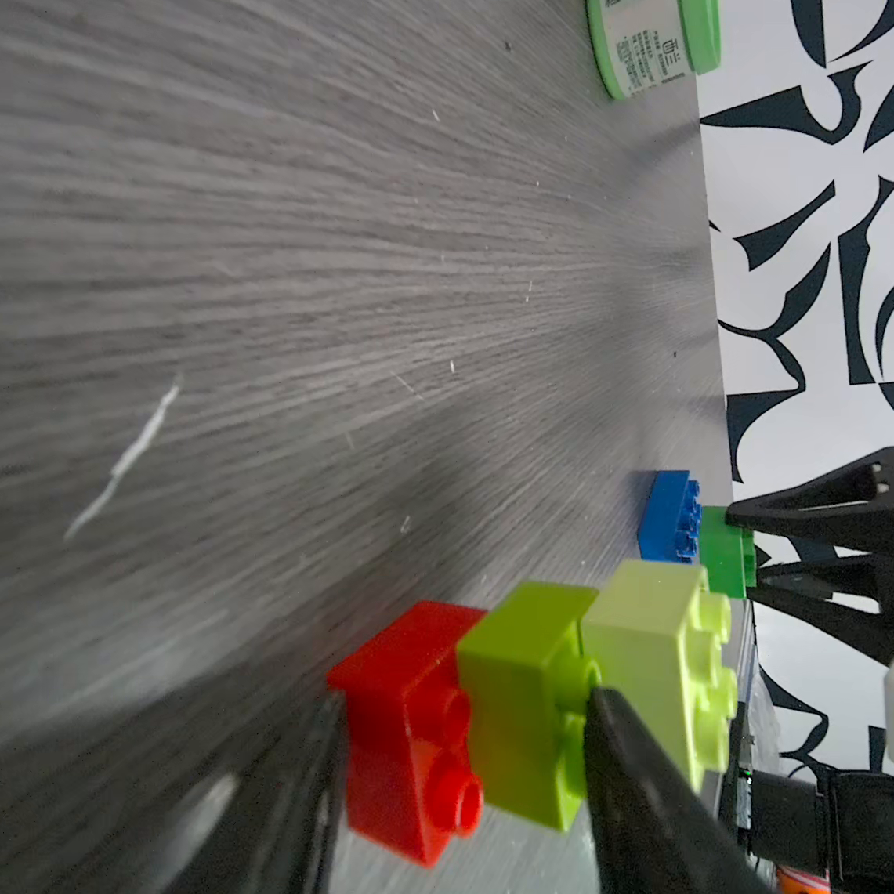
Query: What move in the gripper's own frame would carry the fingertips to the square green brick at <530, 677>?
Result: Right by 0.5 inches, up by 0.6 inches and back by 0.1 inches
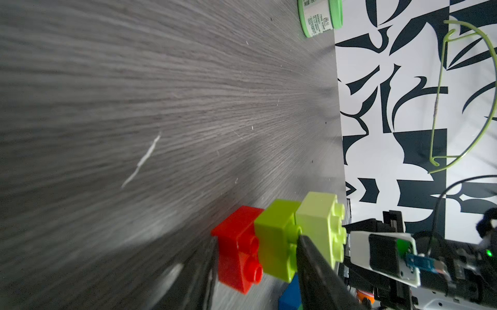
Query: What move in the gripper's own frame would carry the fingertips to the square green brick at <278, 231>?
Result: Right by 0.6 inches, up by 0.6 inches and back by 0.1 inches
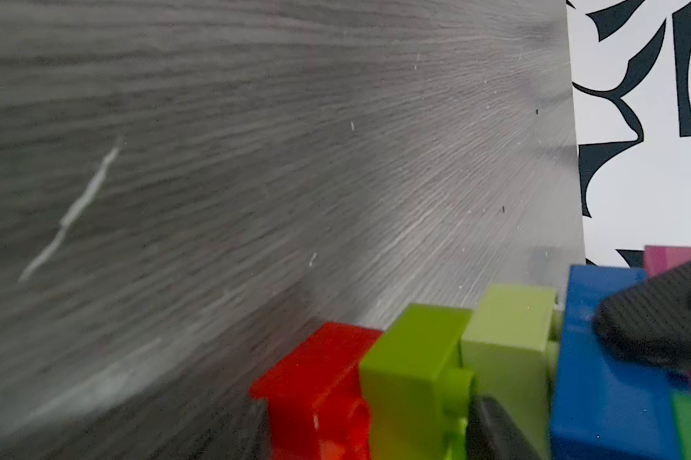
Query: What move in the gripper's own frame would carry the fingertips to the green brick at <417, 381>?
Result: Right by 0.5 inches, up by 0.7 inches and back by 0.1 inches
